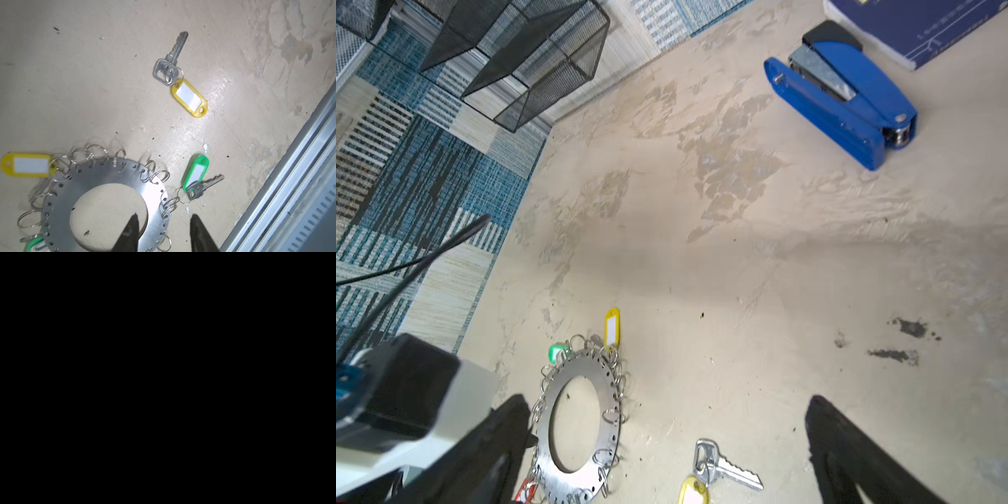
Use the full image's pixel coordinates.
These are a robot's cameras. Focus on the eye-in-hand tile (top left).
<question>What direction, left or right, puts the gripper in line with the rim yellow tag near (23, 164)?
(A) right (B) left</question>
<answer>(B) left</answer>
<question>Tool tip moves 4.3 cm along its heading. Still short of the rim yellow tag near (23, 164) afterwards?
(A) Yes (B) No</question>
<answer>(A) Yes</answer>
